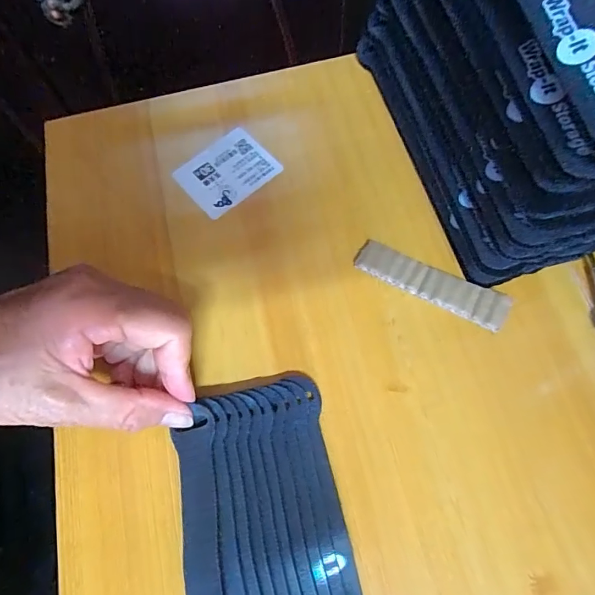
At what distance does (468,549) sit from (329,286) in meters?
0.147

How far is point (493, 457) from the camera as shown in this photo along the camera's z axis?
0.213 metres

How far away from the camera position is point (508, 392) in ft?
0.735

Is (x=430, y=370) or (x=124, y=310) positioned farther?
(x=430, y=370)

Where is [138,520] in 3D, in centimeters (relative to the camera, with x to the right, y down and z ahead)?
(-7.9, 11.2, 21.7)

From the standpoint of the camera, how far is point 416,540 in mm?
202

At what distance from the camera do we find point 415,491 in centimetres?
21.0

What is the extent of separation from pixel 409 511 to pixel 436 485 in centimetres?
1.8

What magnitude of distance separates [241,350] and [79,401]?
0.276 feet

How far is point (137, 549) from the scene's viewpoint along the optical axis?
212mm

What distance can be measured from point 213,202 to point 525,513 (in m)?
0.241

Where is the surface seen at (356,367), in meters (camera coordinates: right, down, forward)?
(0.032, 0.038, 0.236)

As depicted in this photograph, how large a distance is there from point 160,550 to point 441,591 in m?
0.133

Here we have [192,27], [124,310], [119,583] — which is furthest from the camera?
[192,27]

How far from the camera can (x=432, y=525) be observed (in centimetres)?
20.4

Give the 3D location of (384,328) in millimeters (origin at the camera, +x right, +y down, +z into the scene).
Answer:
(49, 17, 243)

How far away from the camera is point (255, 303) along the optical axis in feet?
0.822

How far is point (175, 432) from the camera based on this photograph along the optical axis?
0.220 m

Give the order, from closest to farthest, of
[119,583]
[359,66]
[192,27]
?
[119,583] → [359,66] → [192,27]

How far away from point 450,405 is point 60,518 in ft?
0.666

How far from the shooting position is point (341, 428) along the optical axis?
8.76 inches

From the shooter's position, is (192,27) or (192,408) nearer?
(192,408)
